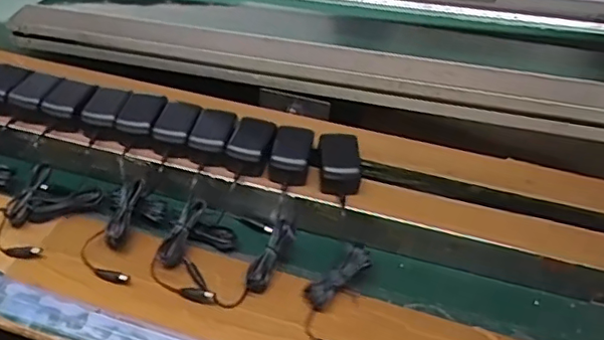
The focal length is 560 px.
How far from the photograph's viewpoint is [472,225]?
564 millimetres

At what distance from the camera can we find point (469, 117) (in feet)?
2.092

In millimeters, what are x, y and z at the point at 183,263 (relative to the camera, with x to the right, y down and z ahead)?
(-120, 94, 568)

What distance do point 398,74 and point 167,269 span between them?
1.080 ft

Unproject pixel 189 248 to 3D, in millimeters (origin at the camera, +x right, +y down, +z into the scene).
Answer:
(-117, 82, 582)

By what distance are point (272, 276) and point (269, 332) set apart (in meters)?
0.067

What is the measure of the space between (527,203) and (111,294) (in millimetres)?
429

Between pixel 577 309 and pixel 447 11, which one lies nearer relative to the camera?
pixel 577 309

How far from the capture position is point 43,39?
0.774 metres

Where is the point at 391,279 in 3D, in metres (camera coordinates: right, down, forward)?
(0.090, 0.110, 0.570)

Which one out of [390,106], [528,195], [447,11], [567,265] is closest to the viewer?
[567,265]

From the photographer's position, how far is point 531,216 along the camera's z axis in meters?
0.577

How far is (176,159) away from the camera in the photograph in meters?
0.611

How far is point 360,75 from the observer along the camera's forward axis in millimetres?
654

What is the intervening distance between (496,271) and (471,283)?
0.093ft

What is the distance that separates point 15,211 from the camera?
58.6 centimetres

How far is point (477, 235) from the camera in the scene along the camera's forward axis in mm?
558

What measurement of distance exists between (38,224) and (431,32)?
20.81 inches

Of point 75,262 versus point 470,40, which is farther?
point 470,40

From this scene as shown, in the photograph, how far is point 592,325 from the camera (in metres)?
0.545

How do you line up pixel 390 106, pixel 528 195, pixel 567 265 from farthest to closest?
1. pixel 390 106
2. pixel 528 195
3. pixel 567 265

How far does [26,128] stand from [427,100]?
461 millimetres

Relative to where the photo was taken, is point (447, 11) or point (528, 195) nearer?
point (528, 195)
